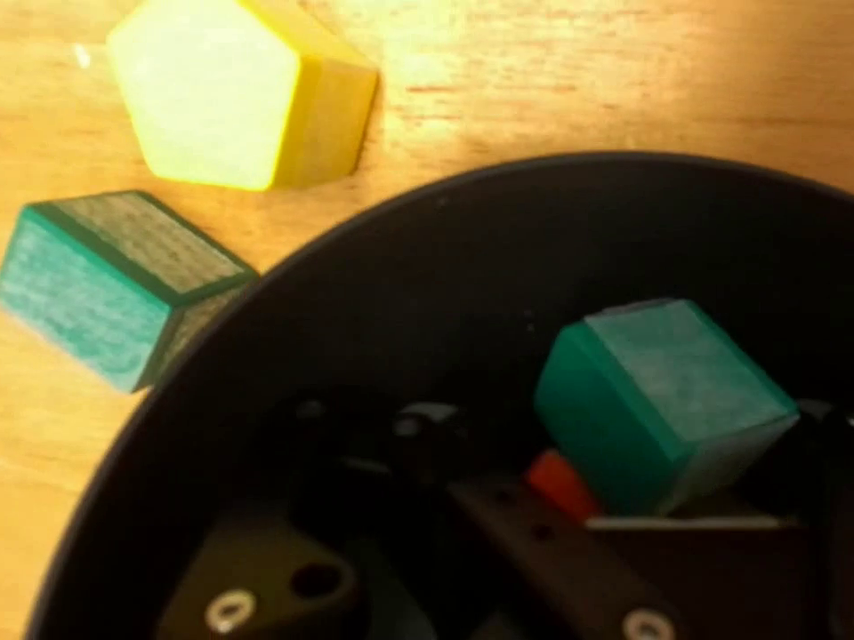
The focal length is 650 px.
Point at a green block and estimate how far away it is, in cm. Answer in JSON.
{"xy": [118, 281], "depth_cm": 14.1}
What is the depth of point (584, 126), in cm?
14.8
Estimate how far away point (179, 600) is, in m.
0.08
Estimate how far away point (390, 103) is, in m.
0.16
